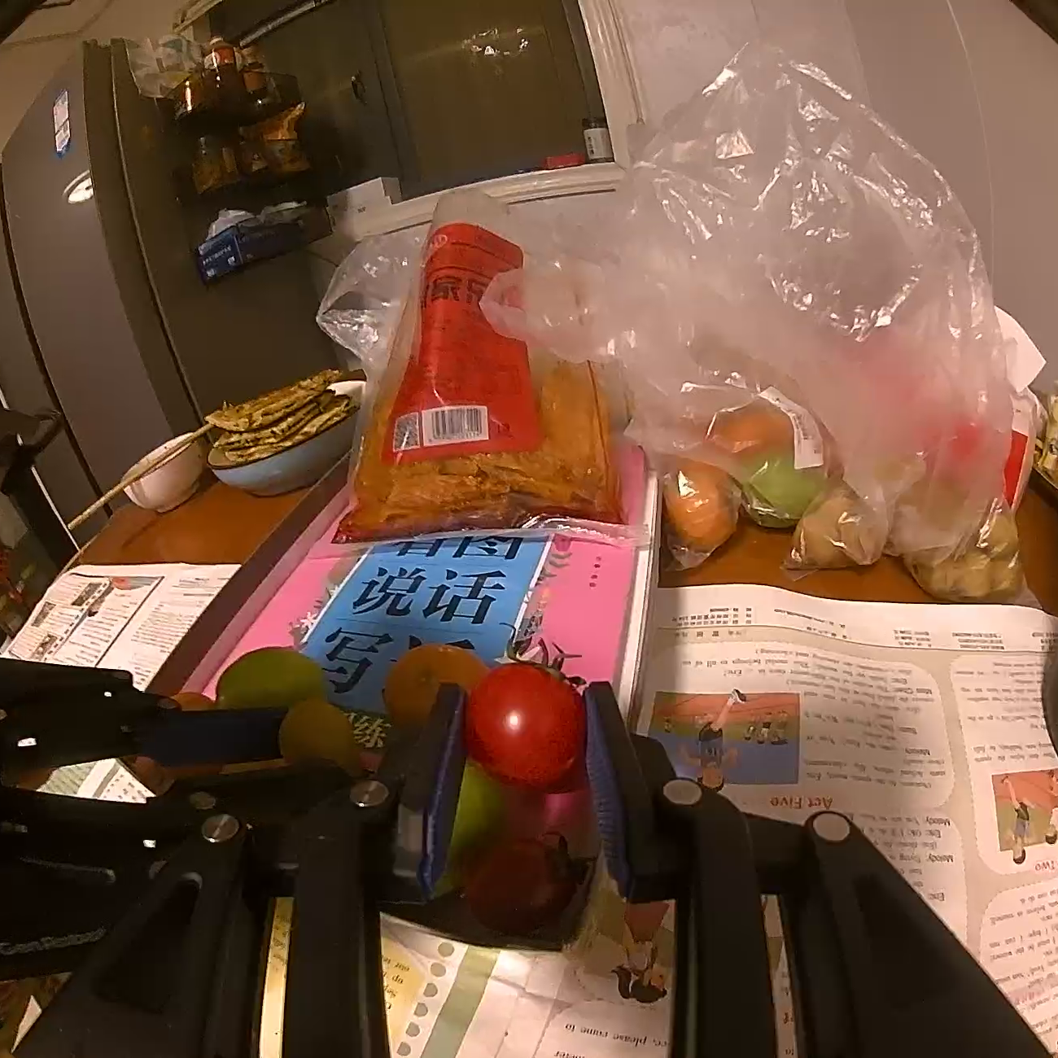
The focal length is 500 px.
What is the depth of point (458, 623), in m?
0.237
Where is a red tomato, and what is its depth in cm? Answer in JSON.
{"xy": [526, 725], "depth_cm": 10.5}
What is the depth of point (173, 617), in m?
0.304
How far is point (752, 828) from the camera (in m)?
0.072
